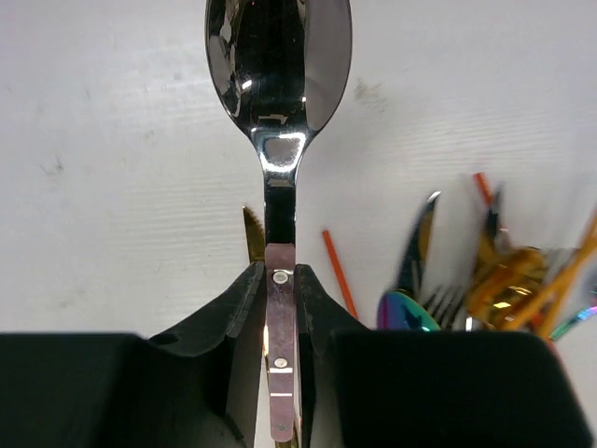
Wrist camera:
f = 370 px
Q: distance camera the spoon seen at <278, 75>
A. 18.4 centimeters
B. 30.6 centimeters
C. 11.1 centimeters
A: C. 11.1 centimeters
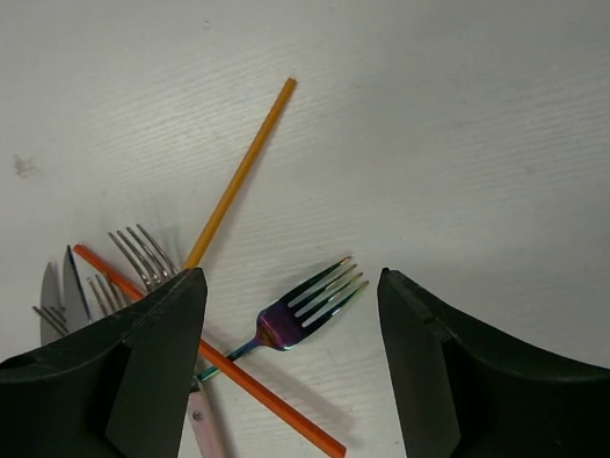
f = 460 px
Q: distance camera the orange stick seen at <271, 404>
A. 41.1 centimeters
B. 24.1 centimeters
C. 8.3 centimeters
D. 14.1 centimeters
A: B. 24.1 centimeters
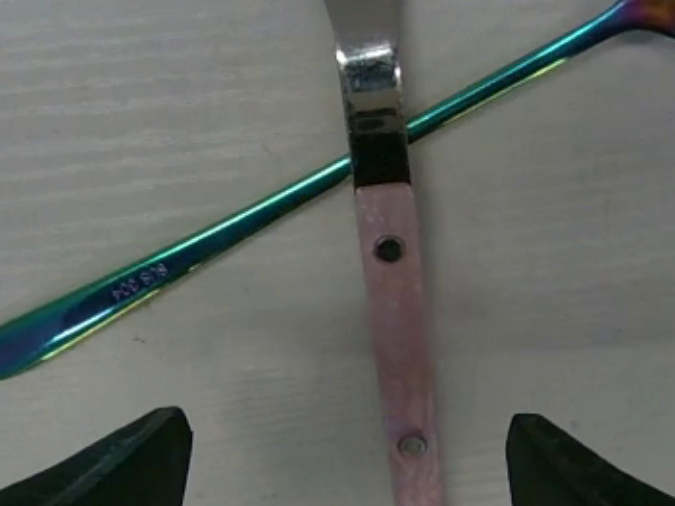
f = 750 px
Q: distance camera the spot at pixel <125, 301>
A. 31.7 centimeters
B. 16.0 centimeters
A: B. 16.0 centimeters
